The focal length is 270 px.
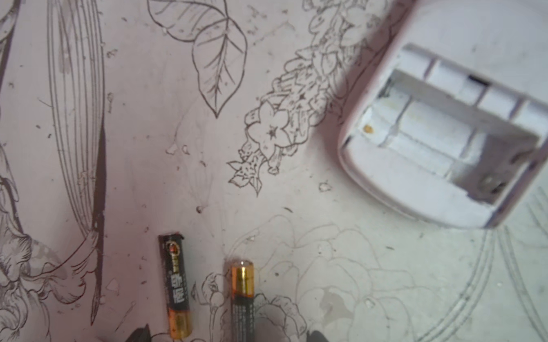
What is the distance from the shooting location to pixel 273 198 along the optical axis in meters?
0.119

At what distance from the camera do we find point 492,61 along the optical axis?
0.100m

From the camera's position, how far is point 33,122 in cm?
13.4

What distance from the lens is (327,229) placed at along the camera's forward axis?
0.117 meters

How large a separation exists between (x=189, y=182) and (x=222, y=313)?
5.8cm

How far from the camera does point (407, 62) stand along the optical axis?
10.5 centimetres

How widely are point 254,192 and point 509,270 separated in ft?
0.308

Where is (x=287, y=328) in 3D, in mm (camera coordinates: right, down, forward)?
(5, 63, 116)

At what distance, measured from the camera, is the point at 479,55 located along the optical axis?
0.100 meters

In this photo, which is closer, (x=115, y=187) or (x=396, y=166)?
(x=396, y=166)

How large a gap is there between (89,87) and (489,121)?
6.66 inches

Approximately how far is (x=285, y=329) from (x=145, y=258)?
0.071m

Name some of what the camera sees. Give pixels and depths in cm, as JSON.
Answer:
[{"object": "table", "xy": [401, 311], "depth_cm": 11.2}, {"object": "remote", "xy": [383, 179], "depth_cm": 10.2}]

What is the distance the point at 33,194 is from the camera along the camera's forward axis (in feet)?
0.432

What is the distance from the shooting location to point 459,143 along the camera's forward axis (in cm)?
11.5

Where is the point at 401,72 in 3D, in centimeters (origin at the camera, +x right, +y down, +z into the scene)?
(4.2, -3.1, 10.6)

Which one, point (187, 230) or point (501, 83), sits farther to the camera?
point (187, 230)
